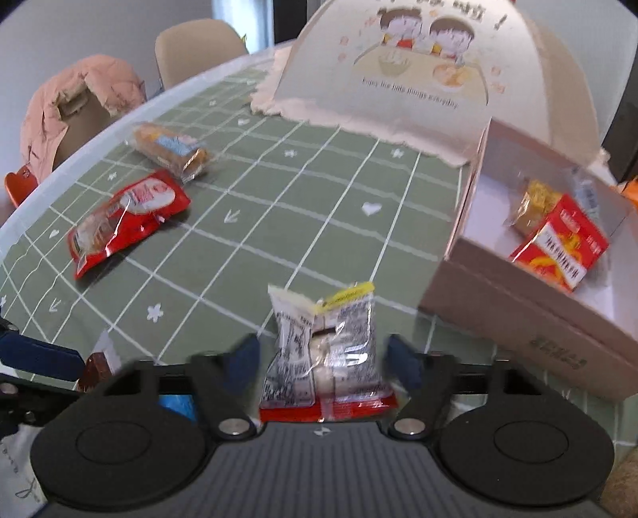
<question>How far from point (530,343) is point (403,197), in cm?</question>
<answer>Somewhere around 16.2 cm.</answer>
<question>If I'm looking through this camera, how far away is point (530,343), in cm?</question>
<answer>Roughly 14.8 cm from the viewpoint.</answer>
<question>How far does point (431,90) lie from the point of view of this shot, in cm?</question>
<answer>28.5 cm from the camera.</answer>
<question>So how far away from us is point (564,203) in this picture, in cm?</question>
<answer>19.4 cm from the camera.</answer>
<question>I'd like the distance from the camera to point (484,241). Measure in cm.</question>
<answer>Approximately 22.1 cm.</answer>
<question>What is the depth value of point (519,202), in cm?</question>
<answer>Roughly 22.1 cm.</answer>
<question>What depth does the camera see point (553,164) at, in cm?</question>
<answer>Depth: 21.6 cm.</answer>
<question>From this vantage point, how far off is point (403,197), in cm?</question>
<answer>That's 25.2 cm.</answer>
